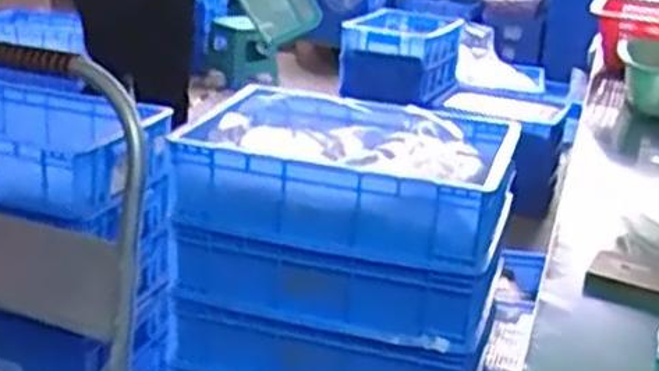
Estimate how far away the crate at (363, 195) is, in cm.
124.1
